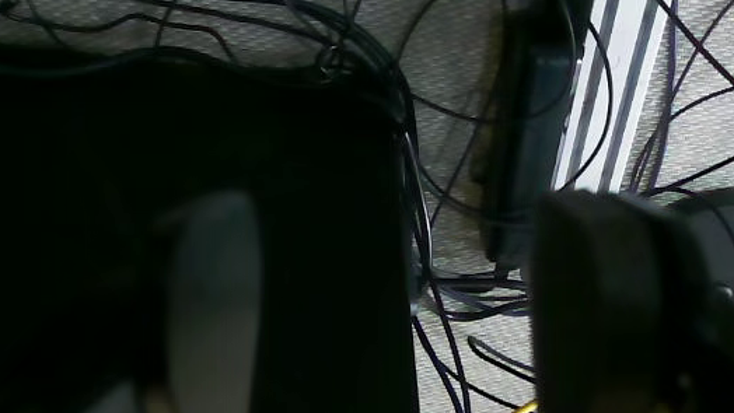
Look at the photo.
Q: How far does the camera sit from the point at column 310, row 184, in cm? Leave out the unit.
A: 49.3
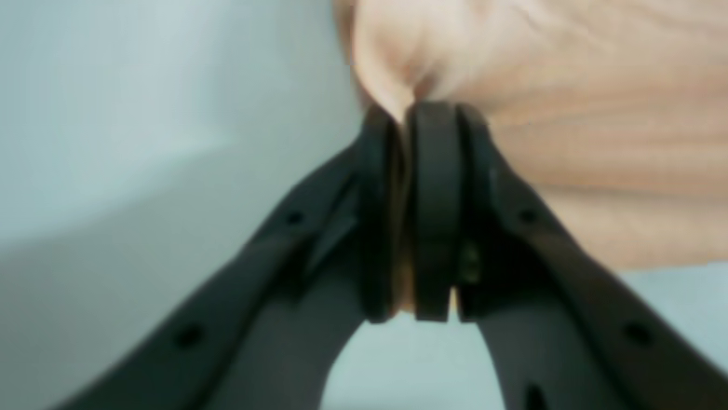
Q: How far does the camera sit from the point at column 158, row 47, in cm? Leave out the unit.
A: 14.1
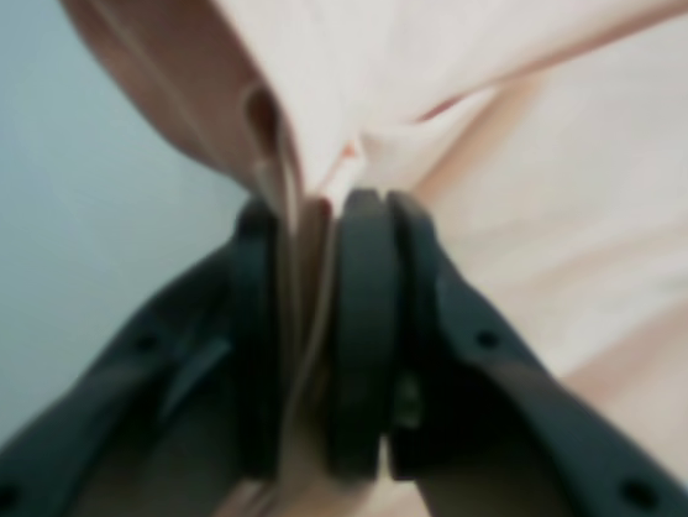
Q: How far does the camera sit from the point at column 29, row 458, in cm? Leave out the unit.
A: 6.5
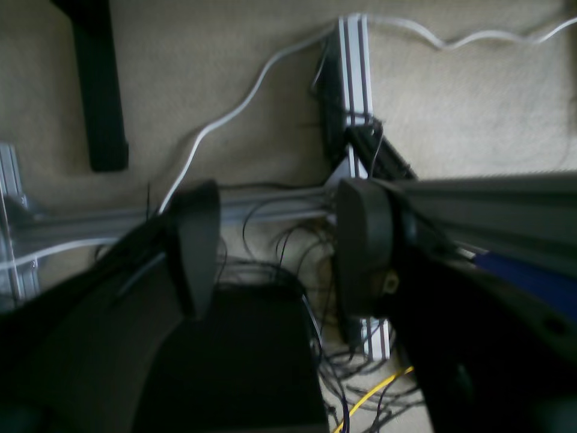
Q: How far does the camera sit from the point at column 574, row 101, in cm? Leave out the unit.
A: 66.8
